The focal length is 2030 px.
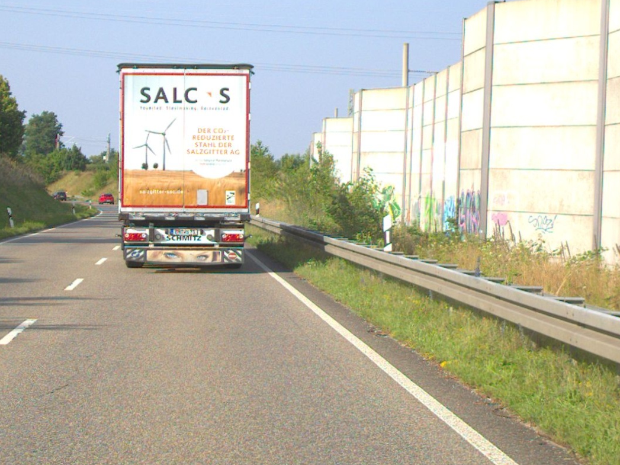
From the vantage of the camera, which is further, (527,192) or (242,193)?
(527,192)

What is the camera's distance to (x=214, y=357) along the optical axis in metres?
19.8

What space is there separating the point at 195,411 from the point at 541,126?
34.4m

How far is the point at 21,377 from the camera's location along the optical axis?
17329mm

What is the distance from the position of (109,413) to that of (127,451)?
2.07 metres

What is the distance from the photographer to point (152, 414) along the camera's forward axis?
1450 cm

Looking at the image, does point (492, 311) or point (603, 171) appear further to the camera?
point (603, 171)

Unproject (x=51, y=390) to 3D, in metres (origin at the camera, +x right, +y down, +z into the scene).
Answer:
(-2.08, 1.26, 16.23)

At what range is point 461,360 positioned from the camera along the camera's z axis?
60.0 ft

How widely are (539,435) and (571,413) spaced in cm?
25

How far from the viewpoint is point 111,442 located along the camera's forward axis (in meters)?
12.9

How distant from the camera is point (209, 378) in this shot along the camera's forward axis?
57.2ft

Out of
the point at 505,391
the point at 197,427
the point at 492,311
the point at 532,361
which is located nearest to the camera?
the point at 197,427

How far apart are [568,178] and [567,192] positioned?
12.2 inches

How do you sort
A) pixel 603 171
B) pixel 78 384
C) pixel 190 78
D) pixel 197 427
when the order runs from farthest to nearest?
pixel 603 171
pixel 190 78
pixel 78 384
pixel 197 427

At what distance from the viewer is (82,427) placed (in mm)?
13668

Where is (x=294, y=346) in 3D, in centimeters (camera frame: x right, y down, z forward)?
(-16, 119, 2127)

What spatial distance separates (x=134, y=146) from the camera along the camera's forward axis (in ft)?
124

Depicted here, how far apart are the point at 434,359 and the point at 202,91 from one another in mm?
19496

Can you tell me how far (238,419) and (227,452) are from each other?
1.87 metres

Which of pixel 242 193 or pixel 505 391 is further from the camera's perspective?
pixel 242 193

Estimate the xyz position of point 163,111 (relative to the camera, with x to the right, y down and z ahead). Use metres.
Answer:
(-2.77, -2.28, 38.26)

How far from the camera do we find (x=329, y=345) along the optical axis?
70.8 ft
